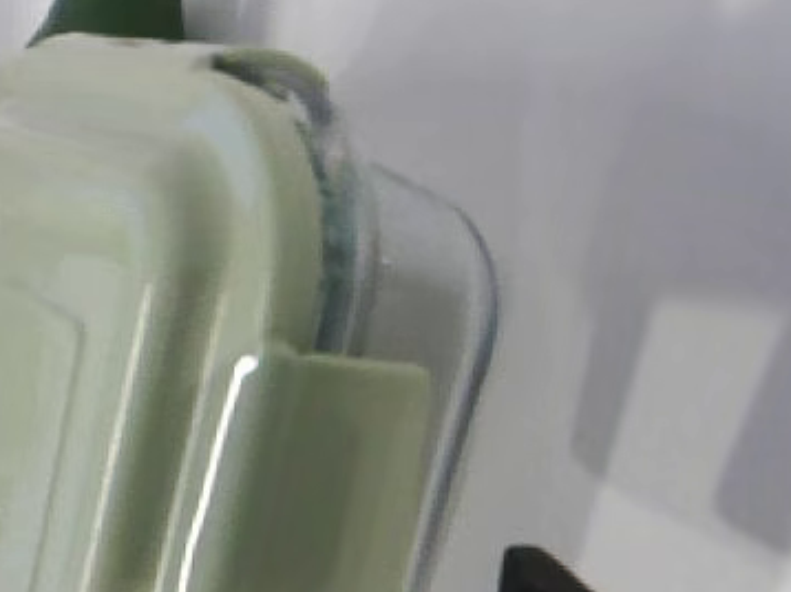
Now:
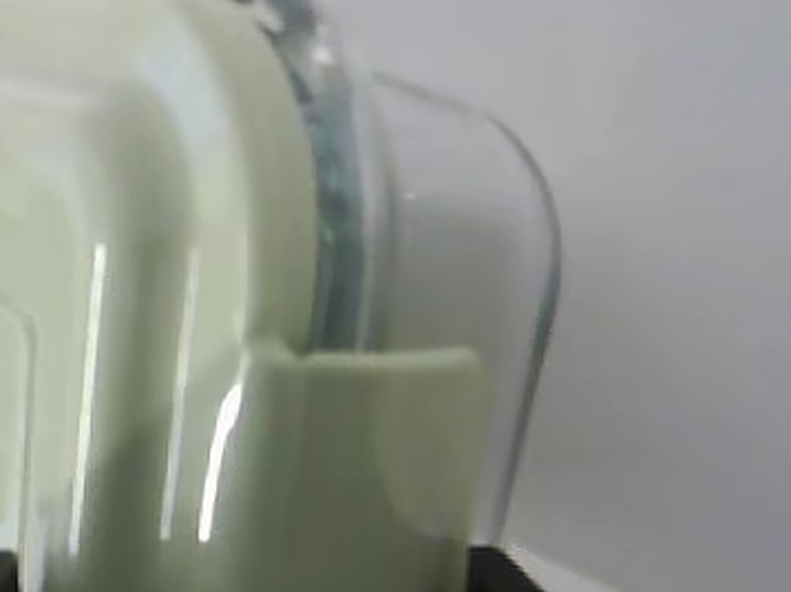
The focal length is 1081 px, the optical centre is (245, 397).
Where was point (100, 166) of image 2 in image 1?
[159, 207]
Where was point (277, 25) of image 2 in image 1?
[303, 118]
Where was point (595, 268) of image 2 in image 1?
[524, 329]
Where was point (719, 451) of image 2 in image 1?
[608, 474]
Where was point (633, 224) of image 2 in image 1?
[554, 296]
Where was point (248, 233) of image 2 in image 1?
[271, 262]
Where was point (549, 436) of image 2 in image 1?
[479, 462]
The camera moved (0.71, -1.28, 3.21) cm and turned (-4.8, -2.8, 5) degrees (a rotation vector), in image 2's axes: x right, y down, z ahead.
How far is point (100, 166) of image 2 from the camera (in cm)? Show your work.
In image 1: (159, 207)
Lens distortion: small
Corrected for the turn = (159, 207) rotated by (4.8, 2.8, -5) degrees = (190, 119)
Disparity in x = 190 - 100 = 90 px
Pixels from centre = 190 - 245 = -55 px
Depth = (focal length * move right - pixels from centre * move ahead) / disparity = (1081 * 0.71 - (-55) * 3.21) / 90 = (767.51 - (-176.55)) / 90 = 944.06 / 90 = 10.5 cm
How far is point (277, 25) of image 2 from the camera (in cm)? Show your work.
In image 1: (303, 118)
Lens distortion: small
Corrected for the turn = (303, 118) rotated by (4.8, 2.8, -5) degrees = (329, 12)
Disparity in x = 329 - 277 = 52 px
Pixels from centre = 329 - 245 = 84 px
Depth = (focal length * move right - pixels from centre * move ahead) / disparity = (1081 * 0.71 - 84 * 3.21) / 52 = (767.51 - 269.64) / 52 = 497.87 / 52 = 9.6 cm
